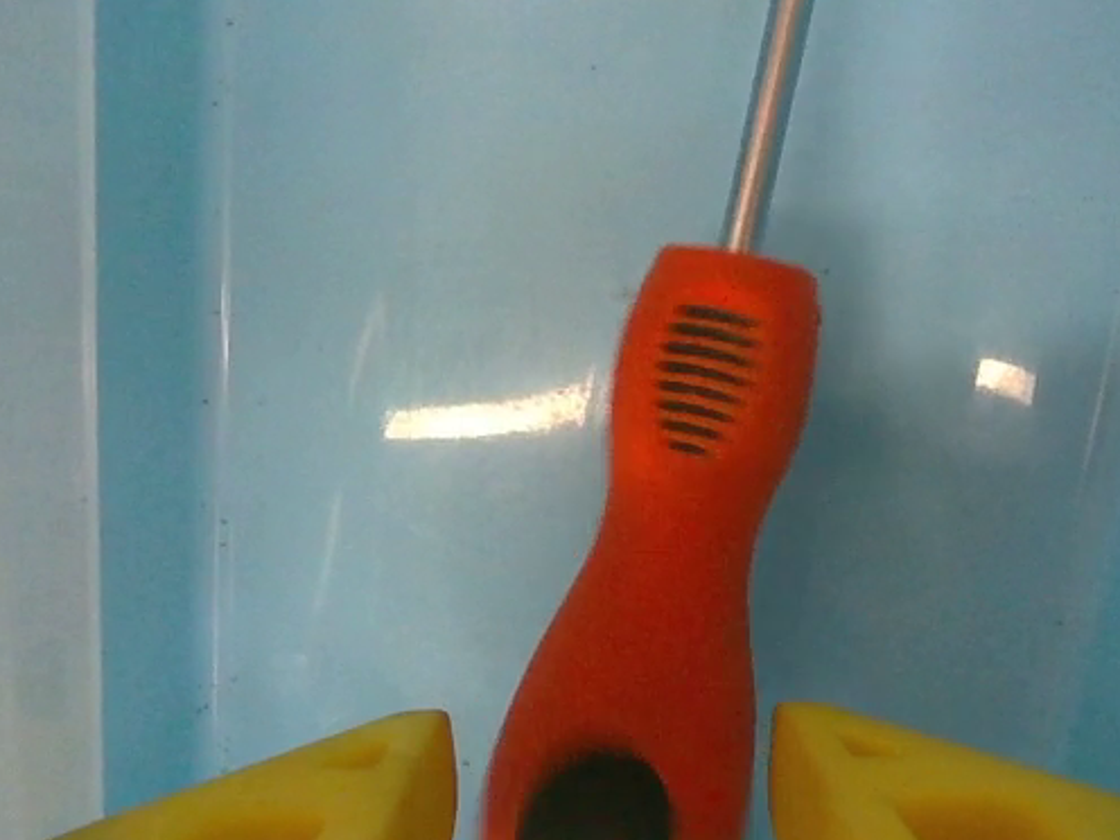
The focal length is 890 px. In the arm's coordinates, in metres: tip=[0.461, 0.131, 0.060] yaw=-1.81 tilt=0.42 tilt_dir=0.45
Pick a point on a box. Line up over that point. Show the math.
Box: at (324, 211)
Spot straight below the gripper: (614, 748)
Error right in the image ~ -0.056 m
Error up in the image ~ 0.062 m
Image right, in the arm's axes = (cos(yaw), sin(yaw)) = (cos(-1.81), sin(-1.81)) = (-0.237, -0.972)
Image up, in the arm's axes = (-sin(yaw), cos(yaw)) = (0.972, -0.237)
Move = error right * image right + error up * image up = -0.056 * (-0.237, -0.972) + 0.062 * (0.972, -0.237) = (0.074, 0.040) m
Target = tip + move = (0.461, 0.131) + (0.074, 0.040) = (0.535, 0.171) m
Length of the move = sqrt(0.074**2 + 0.040**2) = 0.084 m
Lined up to begin with (within 0.02 m)? 0.084 >= 0.02, so no
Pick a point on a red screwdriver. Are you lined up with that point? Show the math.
Red screwdriver: at (665, 549)
Spot straight below the gripper: (614, 748)
Error right in the image ~ 0.006 m
Error up in the image ~ 0.021 m
Image right, in the arm's axes = (cos(yaw), sin(yaw)) = (cos(-1.81), sin(-1.81)) = (-0.237, -0.972)
Image up, in the arm's axes = (-sin(yaw), cos(yaw)) = (0.972, -0.237)
Move = error right * image right + error up * image up = 0.006 * (-0.237, -0.972) + 0.021 * (0.972, -0.237) = (0.019, -0.011) m
Target = tip + move = (0.461, 0.131) + (0.019, -0.011) = (0.480, 0.120) m
Length of the move = sqrt(0.019**2 + (-0.011)**2) = 0.022 m
Lined up (within 0.02 m)? 0.022 >= 0.02, so no
